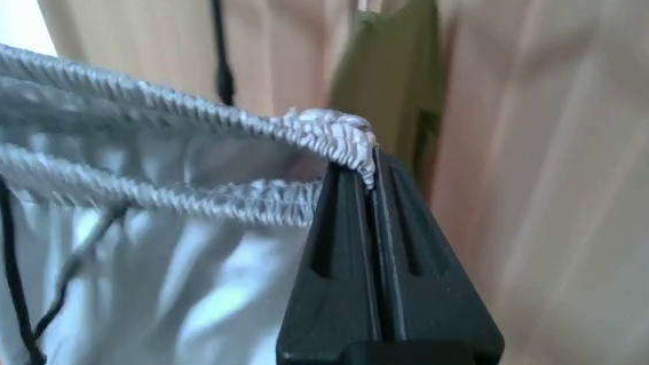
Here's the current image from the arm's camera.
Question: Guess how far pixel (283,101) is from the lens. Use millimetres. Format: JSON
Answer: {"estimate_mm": 783}

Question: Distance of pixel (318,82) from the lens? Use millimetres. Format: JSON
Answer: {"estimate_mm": 720}

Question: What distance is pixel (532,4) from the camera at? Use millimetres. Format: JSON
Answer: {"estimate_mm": 497}

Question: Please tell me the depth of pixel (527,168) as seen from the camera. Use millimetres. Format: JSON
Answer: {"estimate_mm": 628}

